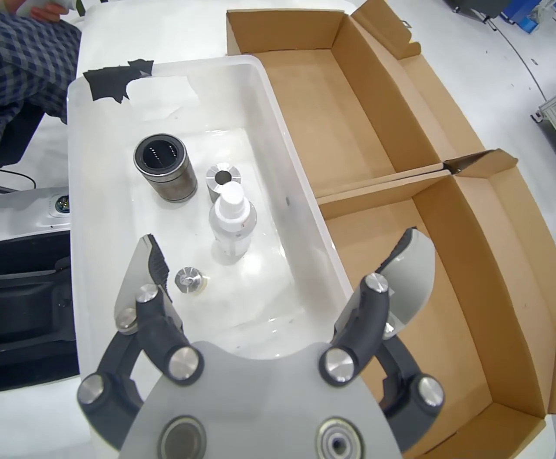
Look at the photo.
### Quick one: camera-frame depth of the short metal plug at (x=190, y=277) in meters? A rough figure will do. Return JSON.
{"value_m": 0.19}

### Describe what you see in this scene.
A two-fingered gripper reaches over a white plastic bin holding a few items, including a clear bottle with a white top and some metal parts. Two open cardboard boxes sit to the right of the bin. A person in a checked garment is partly visible at the upper left.

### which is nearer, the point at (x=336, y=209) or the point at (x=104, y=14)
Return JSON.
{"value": "point at (x=336, y=209)"}

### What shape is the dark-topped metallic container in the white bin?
It is shaped like a cylinder.

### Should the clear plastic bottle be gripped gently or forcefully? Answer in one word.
Gently

